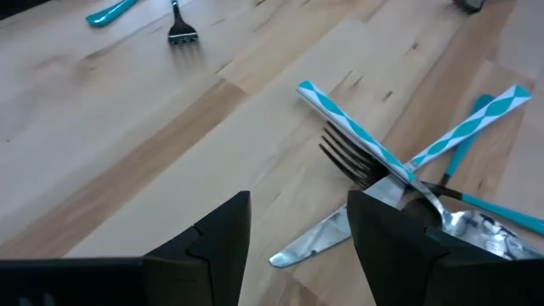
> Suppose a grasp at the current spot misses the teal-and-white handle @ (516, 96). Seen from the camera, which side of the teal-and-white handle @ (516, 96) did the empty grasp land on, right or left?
Left
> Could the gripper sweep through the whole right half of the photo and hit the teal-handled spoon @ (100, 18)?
No
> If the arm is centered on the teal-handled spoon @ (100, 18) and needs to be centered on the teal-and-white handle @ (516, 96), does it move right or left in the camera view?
Right
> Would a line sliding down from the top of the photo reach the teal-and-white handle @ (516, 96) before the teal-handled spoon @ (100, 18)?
No
